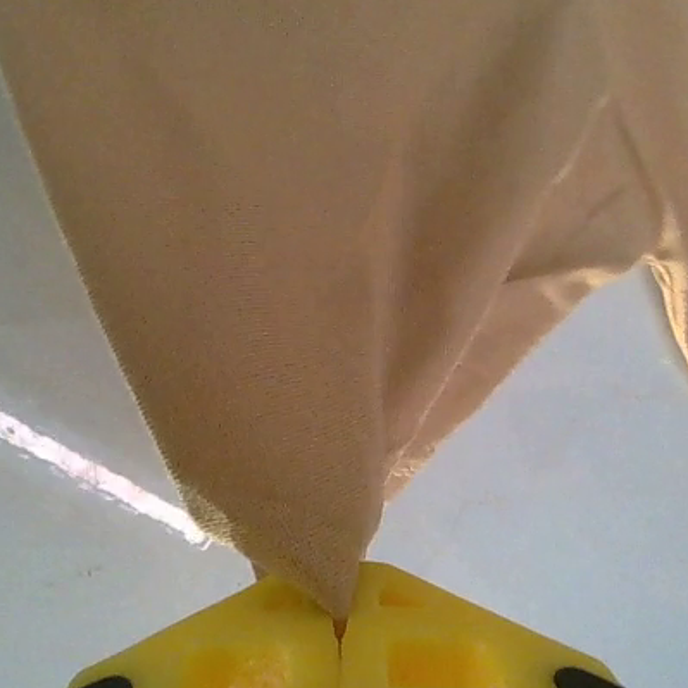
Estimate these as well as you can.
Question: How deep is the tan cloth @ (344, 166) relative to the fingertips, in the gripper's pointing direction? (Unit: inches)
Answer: roughly 2.4 in

